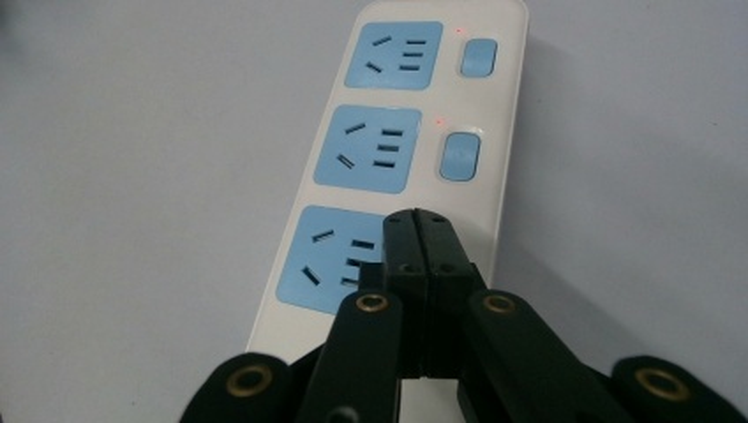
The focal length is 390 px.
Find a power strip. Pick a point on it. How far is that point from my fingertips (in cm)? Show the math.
Where the fingertips would meet: pixel (403, 233), depth ≈ 11.2 cm
Power strip: pixel (411, 145), depth ≈ 13.2 cm
Ahead = object depth - fingertip depth = 13.2 - 11.2 = 2.0 cm
Right of the fingertips ≈ 0.4 cm
Down from the fingertips ≈ -2.9 cm
Total distance = √(ahead² + right² + down²) = √(2.0² + 0.4² + (-2.9)²) = 3.5 cm
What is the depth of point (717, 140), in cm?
13.7
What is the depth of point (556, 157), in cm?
15.0
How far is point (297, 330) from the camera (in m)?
0.119
